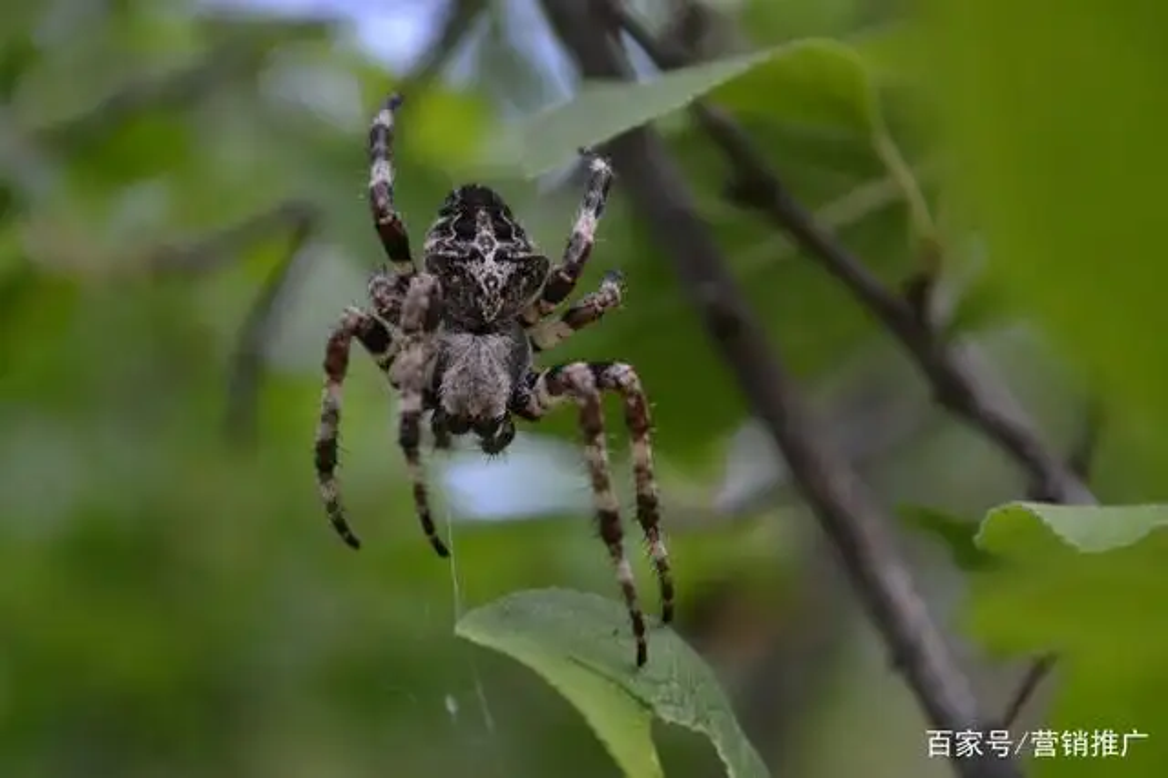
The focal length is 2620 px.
The spider is approximately 3.6 cm in width.
The physical length of the spider comes to roughly 5.9 cm.
Between the spider and the green leaf at (636,105), the more distant from the lens is the spider.
